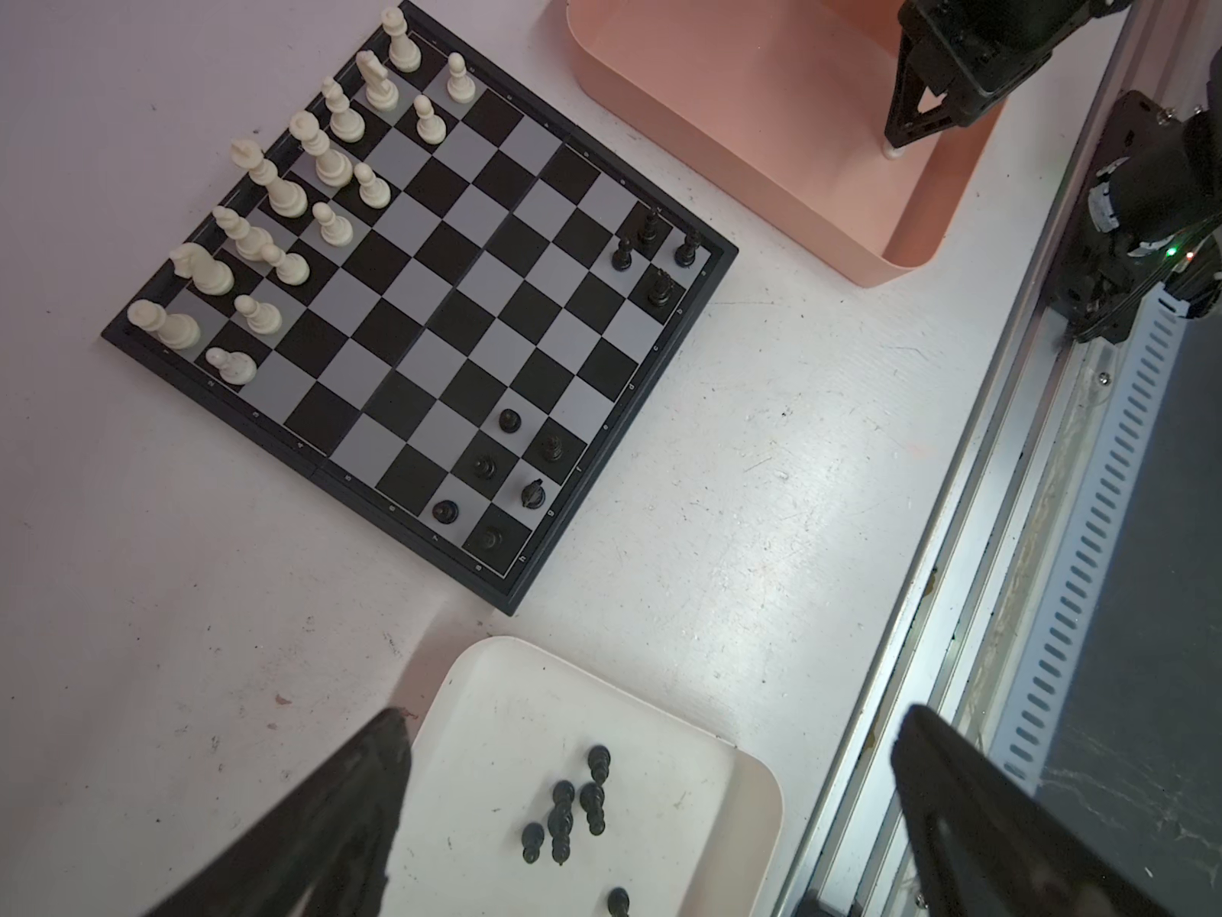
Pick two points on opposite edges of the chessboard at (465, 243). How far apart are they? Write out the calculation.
Physical span ~ 24.6 cm
Endpoints: (305, 475), (557, 113)
Span in pixels = sqrt((557 - 305)**2 + (475 - 113)**2) = 441 px
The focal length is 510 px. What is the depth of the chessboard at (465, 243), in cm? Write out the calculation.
Distance = focal length * physical span / span in pixels = 510 * 24.6 / 441 = 28.4 cm
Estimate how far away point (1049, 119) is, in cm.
40.9
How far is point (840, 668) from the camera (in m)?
0.323
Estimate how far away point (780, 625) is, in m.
0.321
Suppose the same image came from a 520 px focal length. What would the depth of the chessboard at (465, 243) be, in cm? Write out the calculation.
Distance = focal length * physical span / span in pixels = 520 * 24.6 / 441 = 29.0 cm
